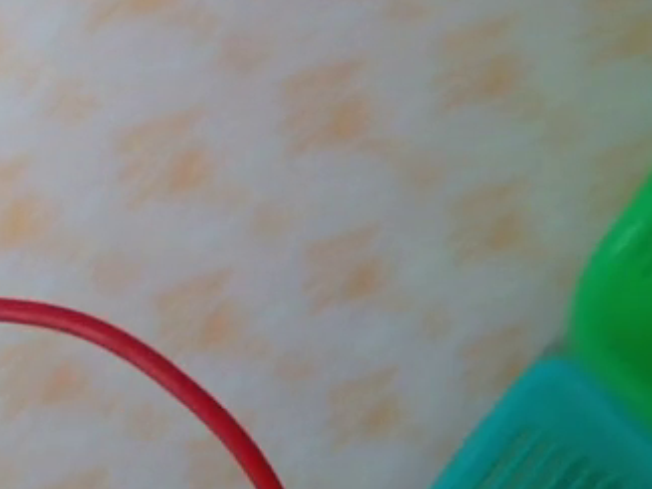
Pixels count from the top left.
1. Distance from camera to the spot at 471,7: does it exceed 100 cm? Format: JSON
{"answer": false}
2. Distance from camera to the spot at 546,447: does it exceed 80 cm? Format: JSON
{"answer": false}
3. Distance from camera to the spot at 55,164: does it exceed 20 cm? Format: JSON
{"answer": true}
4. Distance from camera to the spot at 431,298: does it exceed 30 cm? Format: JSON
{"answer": true}
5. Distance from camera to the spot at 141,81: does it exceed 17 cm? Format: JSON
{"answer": true}
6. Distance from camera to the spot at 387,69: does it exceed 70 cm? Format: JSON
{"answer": false}
